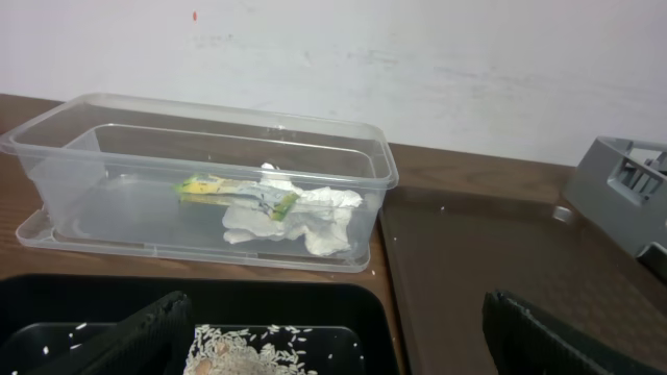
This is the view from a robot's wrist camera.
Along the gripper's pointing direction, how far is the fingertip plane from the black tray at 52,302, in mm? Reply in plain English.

Measured along the approach axis, the fingertips are short of the black tray at 52,302 by 106mm.

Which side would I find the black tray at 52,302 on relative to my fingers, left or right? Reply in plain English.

The lateral correction needed for the black tray at 52,302 is to the left.

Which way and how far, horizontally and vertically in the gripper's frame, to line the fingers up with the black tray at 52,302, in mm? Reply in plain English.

In gripper coordinates, pointing the fingers straight at the black tray at 52,302 calls for a shift of 201mm left and 105mm down.

